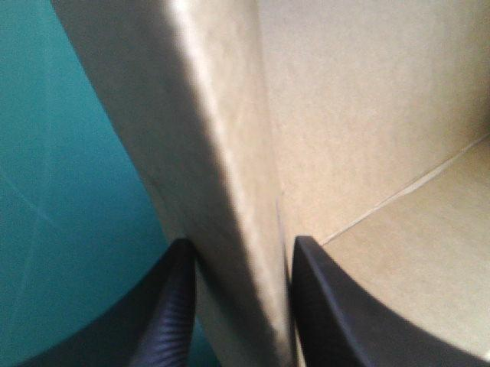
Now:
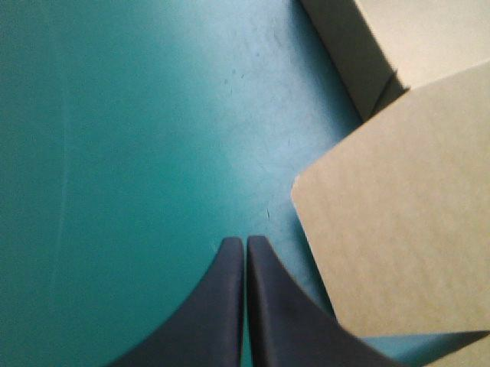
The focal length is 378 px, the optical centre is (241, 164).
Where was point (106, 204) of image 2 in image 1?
[60, 305]
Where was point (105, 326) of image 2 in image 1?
out of view
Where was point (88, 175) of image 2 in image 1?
[46, 266]
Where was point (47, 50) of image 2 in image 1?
[25, 93]
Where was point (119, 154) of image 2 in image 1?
[88, 250]
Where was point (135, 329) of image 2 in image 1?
out of view
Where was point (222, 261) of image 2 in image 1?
on the gripper
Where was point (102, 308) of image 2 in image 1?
out of view
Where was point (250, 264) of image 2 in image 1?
on the gripper
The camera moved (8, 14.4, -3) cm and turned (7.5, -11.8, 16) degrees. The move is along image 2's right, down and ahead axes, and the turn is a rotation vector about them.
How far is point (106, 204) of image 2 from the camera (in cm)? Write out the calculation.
Match in image 1: (60, 305)
Lens distortion: small
Without the rotation = (60, 305) rotated by (-7.5, 11.8, -16) degrees = (190, 388)
Parallax in y = 388 - 204 = 184 px
Pixels from centre = 388 - 164 = 224 px
Depth = (focal length * move down - pixels from centre * move ahead) / parallax = (378 * 14.4 - 224 * (-3)) / 184 = (5443.2 - (-672)) / 184 = 6115.2 / 184 = 33.2 cm
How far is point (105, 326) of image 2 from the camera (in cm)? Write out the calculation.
Match in image 1: out of view, so can't triangulate
Depth by eye ≈ 30.7 cm
